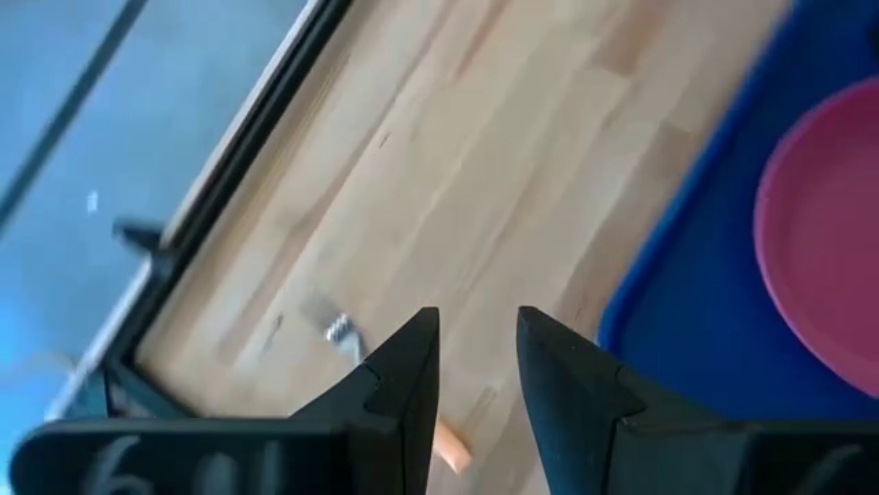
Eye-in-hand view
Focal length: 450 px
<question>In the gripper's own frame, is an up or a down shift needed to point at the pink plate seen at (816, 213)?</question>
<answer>Down.</answer>
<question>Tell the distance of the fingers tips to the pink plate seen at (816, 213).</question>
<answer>About 38.6 centimeters.</answer>
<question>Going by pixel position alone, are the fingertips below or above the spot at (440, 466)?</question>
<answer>Above.</answer>
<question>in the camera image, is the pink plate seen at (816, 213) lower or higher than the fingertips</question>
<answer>Higher.</answer>
